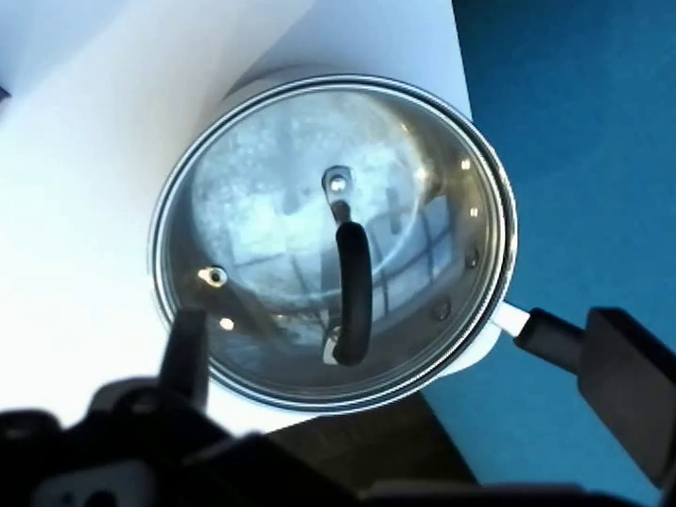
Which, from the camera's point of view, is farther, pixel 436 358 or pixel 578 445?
pixel 578 445

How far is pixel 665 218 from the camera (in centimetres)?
67.3

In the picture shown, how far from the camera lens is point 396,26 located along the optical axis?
38.9cm

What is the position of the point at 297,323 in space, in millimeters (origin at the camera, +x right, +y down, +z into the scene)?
(-27, 45, 451)

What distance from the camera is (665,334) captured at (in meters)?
0.726

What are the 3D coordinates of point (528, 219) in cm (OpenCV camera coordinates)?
(17.1, -3.0, 65.4)

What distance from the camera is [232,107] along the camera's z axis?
0.301m

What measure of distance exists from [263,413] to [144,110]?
0.225 metres

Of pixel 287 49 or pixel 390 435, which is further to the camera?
pixel 390 435

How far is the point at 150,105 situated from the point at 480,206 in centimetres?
18.6

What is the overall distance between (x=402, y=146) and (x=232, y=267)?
0.127 m

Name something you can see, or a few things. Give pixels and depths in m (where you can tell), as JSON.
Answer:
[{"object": "glass lid", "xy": [276, 180]}, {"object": "small white table", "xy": [107, 65], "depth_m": 0.367}, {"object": "silver pot", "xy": [477, 308], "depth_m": 0.361}]

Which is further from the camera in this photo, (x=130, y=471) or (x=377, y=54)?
(x=377, y=54)

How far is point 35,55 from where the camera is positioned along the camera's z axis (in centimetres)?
35.8

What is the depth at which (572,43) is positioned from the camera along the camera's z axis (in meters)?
0.597

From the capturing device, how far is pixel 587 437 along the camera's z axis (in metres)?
0.781

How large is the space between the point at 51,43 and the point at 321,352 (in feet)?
0.772

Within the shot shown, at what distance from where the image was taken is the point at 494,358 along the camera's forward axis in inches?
28.45
